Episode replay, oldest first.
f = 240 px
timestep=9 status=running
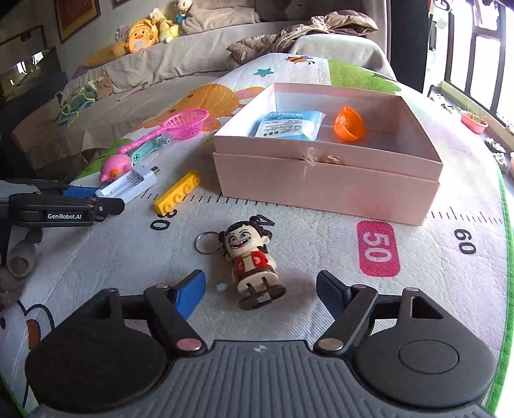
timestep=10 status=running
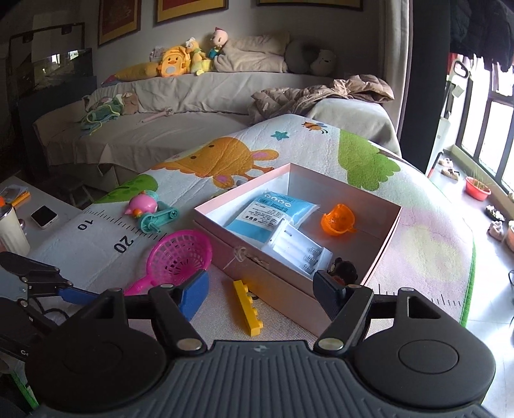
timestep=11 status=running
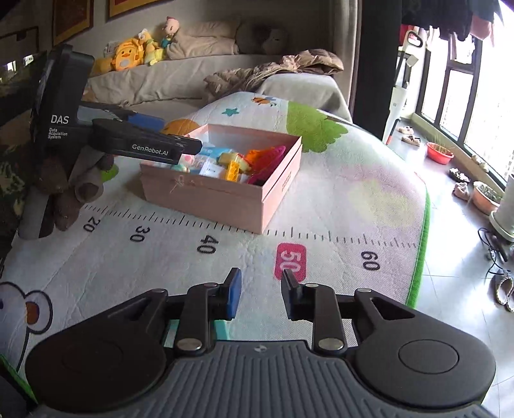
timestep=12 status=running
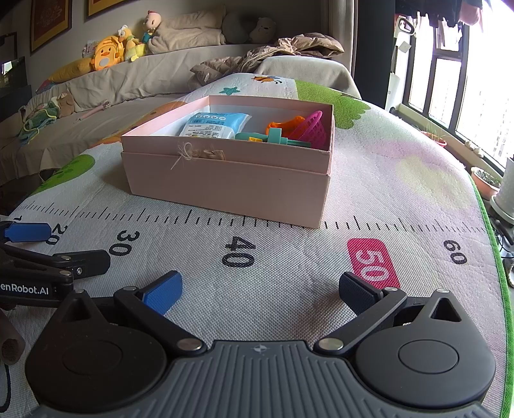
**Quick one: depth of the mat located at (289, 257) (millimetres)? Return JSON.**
{"estimate_mm": 174}

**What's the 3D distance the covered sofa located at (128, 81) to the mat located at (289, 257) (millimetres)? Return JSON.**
{"estimate_mm": 1565}

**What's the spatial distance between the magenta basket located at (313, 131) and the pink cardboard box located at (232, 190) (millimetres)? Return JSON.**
{"estimate_mm": 115}

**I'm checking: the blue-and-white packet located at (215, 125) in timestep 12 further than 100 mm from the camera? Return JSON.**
{"estimate": true}

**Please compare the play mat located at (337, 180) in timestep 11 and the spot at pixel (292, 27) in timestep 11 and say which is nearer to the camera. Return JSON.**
{"estimate": "play mat located at (337, 180) in timestep 11"}

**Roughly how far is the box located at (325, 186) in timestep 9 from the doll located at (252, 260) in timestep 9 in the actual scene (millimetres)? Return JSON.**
{"estimate_mm": 97}

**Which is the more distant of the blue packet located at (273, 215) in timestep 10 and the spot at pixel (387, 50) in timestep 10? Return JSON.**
{"estimate": "spot at pixel (387, 50) in timestep 10"}

